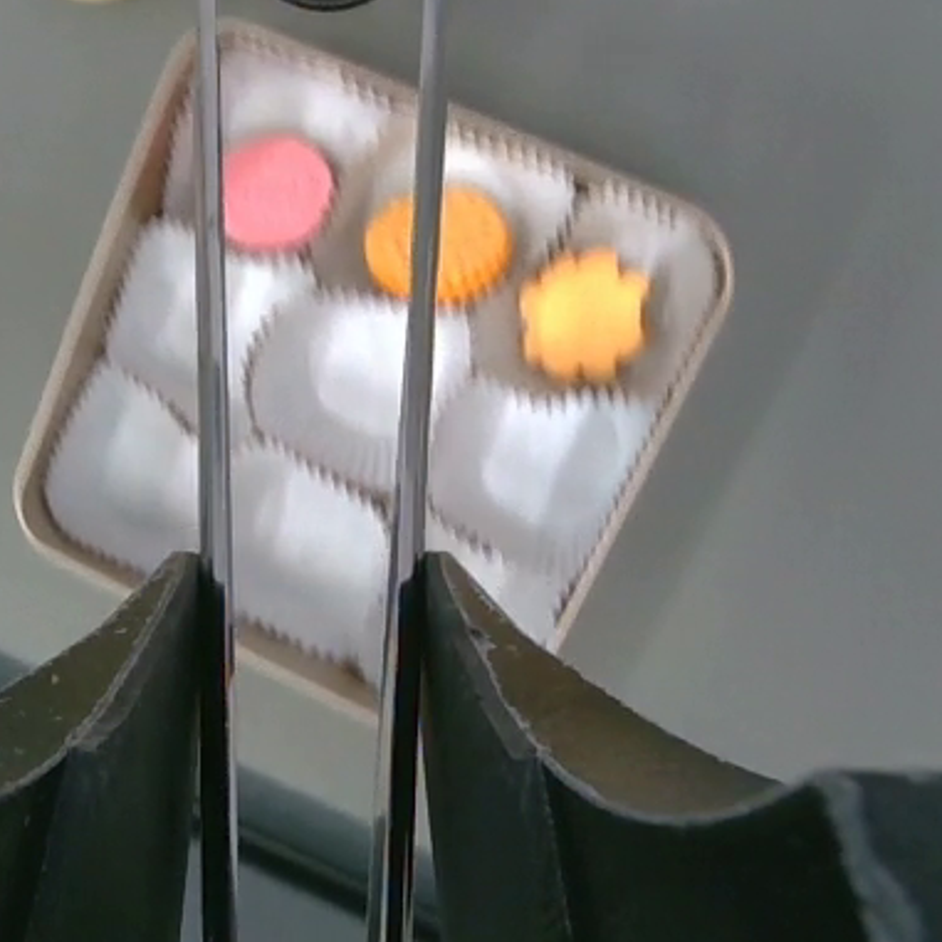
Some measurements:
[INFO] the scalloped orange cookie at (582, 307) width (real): 4 cm
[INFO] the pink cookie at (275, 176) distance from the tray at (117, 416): 11 cm
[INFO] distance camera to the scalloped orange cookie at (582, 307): 32 cm
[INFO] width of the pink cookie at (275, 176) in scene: 4 cm
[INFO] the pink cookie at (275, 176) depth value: 33 cm
